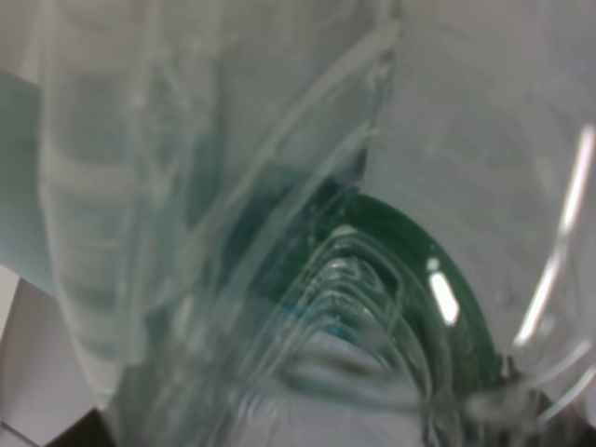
Which one is more distant from the lens: the point at 60,419 or the point at 20,329?
Answer: the point at 60,419
Which one is more distant from the lens: the point at 20,357 or the point at 42,425?
Answer: the point at 42,425
Range to the point at 32,359? Answer in mm.
Answer: 317 millimetres
distance from camera to the point at 42,364? Answer in mm.
Answer: 329 millimetres
Estimate the real-world distance between the point at 32,359 and the point at 60,419. Answer in mm.
Answer: 86 millimetres
If you measured straight from the point at 42,425 to the point at 20,357 with a ruler, what would you get? Answer in mm.
Answer: 81 millimetres
